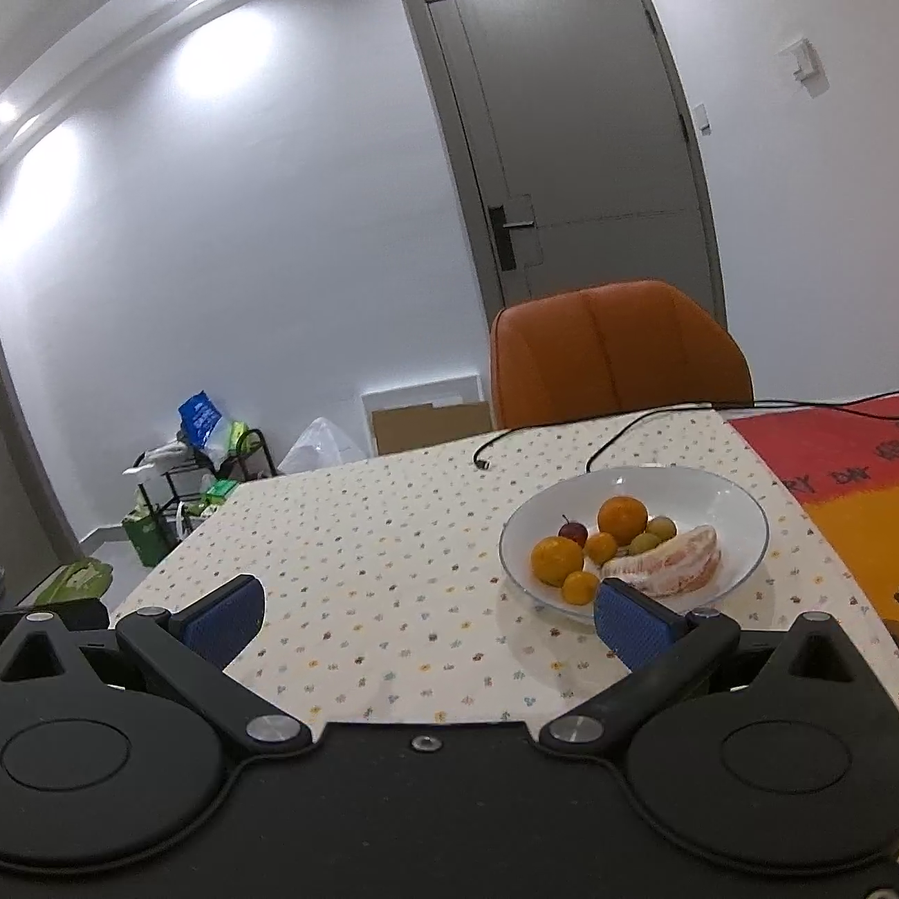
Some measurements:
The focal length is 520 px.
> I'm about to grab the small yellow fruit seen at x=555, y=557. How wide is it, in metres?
0.038 metres.
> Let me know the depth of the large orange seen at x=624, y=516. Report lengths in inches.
15.2 inches.
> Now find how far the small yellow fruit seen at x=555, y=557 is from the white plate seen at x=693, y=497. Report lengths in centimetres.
14.5 centimetres.
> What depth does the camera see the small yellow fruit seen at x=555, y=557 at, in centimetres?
36.3 centimetres.
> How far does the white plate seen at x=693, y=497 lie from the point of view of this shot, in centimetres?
40.0 centimetres.
